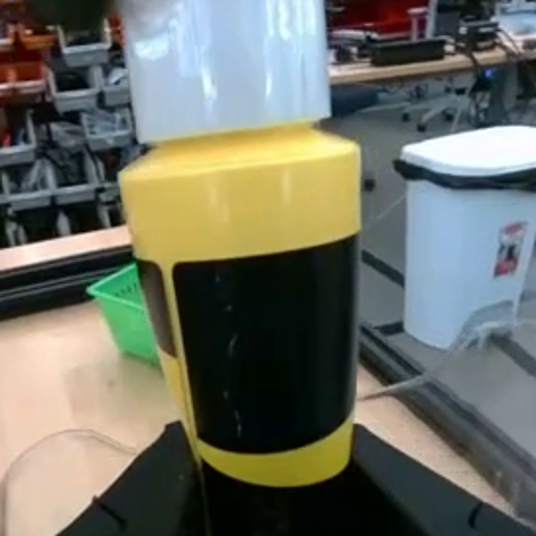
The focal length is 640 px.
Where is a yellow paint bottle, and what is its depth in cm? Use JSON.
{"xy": [241, 192], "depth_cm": 7.3}
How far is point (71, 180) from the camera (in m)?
2.131
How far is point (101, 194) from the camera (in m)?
2.123
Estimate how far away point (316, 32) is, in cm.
7.7
